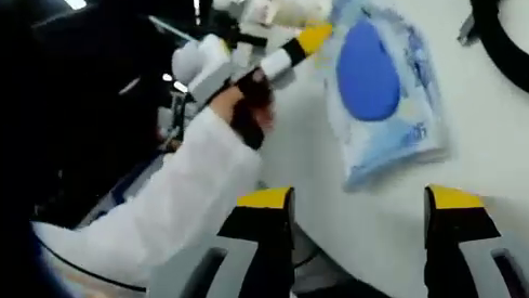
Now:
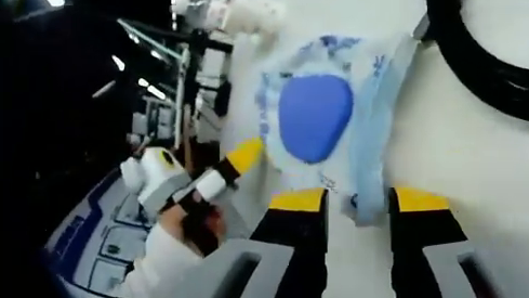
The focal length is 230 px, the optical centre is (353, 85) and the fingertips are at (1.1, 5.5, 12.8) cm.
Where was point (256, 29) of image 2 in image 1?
[303, 24]
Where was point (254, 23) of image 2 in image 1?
[301, 18]
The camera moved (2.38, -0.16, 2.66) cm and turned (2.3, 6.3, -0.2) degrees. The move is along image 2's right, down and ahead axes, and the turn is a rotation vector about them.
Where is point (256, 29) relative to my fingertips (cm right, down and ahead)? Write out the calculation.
In image 1: (303, 24)
Lens distortion: too large to triangulate
Estimated depth ≈ 29.2 cm
Right of the camera ≈ -13.4 cm
Down from the camera ≈ -7.7 cm
Offset = (right, down, depth) - fingertips = (-13.4, -7.7, 29.2) - (1.1, 5.5, 12.8) = (-14.5, -13.2, 16.4) cm
Is that point where the fingertips would close? no
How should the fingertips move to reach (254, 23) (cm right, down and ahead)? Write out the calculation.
In image 1: (301, 18)
Lens distortion: too large to triangulate
Estimated depth ≈ 28.5 cm
Right of the camera ≈ -13.5 cm
Down from the camera ≈ -8.4 cm
Offset = (right, down, depth) - fingertips = (-13.5, -8.4, 28.5) - (1.1, 5.5, 12.8) = (-14.6, -13.9, 15.7) cm
Is that point where the fingertips would close? no
